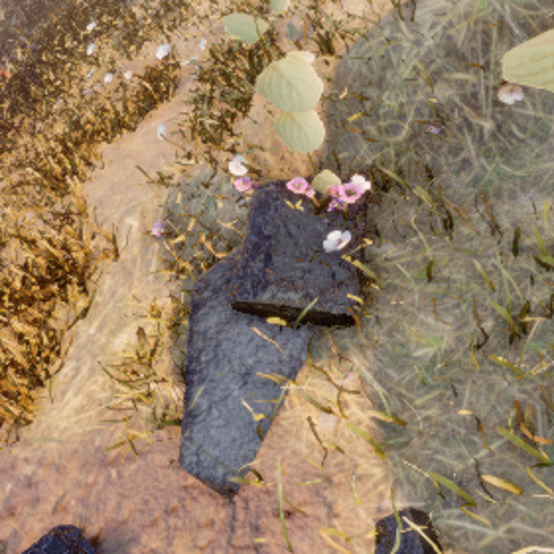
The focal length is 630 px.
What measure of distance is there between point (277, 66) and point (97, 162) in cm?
507

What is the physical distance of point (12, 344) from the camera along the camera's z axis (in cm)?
565

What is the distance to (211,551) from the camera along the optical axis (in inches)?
147

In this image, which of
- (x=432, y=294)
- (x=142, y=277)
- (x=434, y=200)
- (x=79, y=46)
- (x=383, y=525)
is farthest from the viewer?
(x=79, y=46)

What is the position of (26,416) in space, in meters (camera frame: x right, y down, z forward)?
(-2.11, 1.14, 5.34)

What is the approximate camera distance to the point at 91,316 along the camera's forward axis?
19.9 feet

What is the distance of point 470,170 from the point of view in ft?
16.2

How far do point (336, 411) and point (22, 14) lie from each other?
21.2 meters

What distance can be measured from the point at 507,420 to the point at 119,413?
280 cm

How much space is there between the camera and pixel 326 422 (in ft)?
13.0

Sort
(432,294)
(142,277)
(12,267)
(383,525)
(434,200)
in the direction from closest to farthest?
1. (383,525)
2. (432,294)
3. (434,200)
4. (142,277)
5. (12,267)

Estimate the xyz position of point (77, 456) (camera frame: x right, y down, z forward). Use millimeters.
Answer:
(-1491, 1294, 4791)

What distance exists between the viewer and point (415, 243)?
15.1 ft

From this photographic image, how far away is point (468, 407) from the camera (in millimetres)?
3585

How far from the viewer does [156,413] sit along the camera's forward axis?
4703 millimetres

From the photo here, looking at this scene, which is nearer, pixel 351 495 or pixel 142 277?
pixel 351 495

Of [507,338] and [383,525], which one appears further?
[507,338]

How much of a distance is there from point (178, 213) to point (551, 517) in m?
3.91

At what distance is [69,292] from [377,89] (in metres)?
3.44

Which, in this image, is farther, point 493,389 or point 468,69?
point 468,69

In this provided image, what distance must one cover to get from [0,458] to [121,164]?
3.85 meters

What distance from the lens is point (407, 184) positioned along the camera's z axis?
491 centimetres

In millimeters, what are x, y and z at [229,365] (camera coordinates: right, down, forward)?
(-324, 549, 4207)
